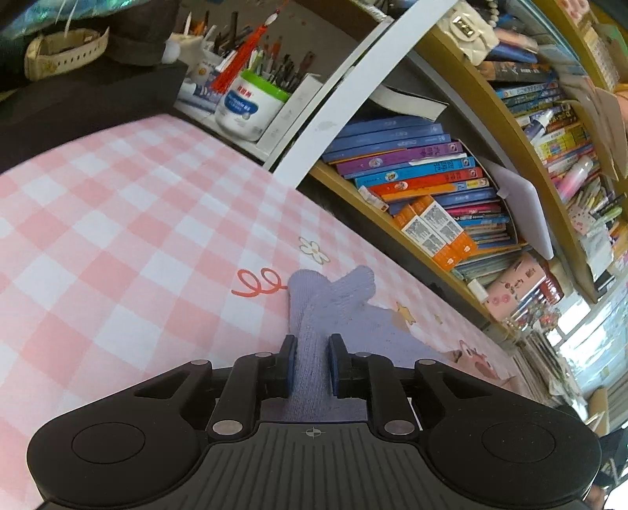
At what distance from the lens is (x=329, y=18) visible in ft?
1.416

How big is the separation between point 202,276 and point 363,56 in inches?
14.81

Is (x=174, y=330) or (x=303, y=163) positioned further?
(x=303, y=163)

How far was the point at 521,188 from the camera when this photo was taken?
404 millimetres

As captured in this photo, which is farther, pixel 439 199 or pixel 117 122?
pixel 439 199

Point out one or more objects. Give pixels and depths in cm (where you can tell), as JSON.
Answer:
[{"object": "pink checked table cover", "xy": [118, 235], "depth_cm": 14.3}, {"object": "white jar", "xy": [247, 106], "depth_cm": 38.5}, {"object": "purple cloth", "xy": [334, 298]}]

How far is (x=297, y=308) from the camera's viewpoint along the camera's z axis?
19.9cm

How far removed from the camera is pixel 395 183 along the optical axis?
0.490 meters

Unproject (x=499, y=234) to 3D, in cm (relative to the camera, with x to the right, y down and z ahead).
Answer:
(40.7, -8.1, 55.3)

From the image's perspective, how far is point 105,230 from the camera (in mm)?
138

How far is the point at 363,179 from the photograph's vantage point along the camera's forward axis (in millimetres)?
484

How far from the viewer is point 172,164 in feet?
0.777

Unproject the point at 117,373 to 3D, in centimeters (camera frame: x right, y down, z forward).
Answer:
(-8.0, 4.2, 9.5)

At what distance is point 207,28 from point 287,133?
1.019 ft

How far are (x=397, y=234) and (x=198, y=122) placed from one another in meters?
0.386

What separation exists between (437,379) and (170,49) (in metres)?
0.420

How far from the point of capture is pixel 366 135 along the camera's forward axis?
0.447 m

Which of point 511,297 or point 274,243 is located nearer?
point 274,243
